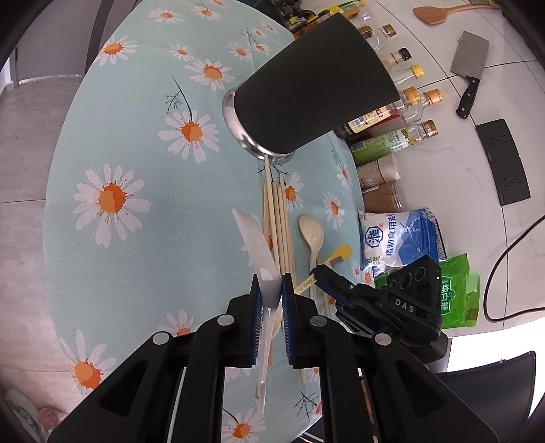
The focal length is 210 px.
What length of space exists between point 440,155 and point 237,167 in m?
0.417

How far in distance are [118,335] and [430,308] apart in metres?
0.259

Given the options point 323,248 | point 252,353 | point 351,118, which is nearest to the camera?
point 252,353

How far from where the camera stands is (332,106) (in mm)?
160

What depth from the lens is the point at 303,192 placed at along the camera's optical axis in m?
0.274

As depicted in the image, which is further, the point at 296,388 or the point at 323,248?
the point at 323,248

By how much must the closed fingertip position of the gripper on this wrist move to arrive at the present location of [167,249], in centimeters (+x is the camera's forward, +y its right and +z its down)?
(1.4, -8.0, -1.9)

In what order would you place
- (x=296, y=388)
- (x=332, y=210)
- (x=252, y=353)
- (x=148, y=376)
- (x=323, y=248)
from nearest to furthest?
1. (x=148, y=376)
2. (x=252, y=353)
3. (x=296, y=388)
4. (x=323, y=248)
5. (x=332, y=210)

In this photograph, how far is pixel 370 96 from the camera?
5.53 inches

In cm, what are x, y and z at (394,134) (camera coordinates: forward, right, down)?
(34.6, 24.6, -19.0)

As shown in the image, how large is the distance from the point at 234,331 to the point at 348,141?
17.76 inches

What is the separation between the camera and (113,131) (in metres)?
0.122

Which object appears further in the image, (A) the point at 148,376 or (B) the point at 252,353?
(B) the point at 252,353

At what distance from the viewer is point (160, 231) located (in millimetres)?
143

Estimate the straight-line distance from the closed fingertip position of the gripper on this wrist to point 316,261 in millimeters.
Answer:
144

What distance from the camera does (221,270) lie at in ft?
0.569

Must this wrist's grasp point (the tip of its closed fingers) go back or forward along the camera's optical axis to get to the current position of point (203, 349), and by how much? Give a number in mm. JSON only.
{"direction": "back", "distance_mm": 68}

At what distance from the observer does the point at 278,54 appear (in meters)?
0.155

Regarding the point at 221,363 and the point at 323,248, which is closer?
the point at 221,363

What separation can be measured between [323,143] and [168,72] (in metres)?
0.274

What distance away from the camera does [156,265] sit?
0.136m

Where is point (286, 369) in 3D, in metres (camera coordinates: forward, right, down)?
(0.196, 0.015, 0.158)

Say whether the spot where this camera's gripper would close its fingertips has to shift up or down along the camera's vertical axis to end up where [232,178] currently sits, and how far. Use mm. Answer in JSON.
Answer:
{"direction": "up", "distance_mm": 84}

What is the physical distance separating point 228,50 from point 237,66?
0.042 meters

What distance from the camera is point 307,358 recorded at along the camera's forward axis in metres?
0.066

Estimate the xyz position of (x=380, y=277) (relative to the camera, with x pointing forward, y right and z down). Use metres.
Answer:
(0.388, 0.221, 0.103)

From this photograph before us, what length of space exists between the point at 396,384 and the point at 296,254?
0.199 metres
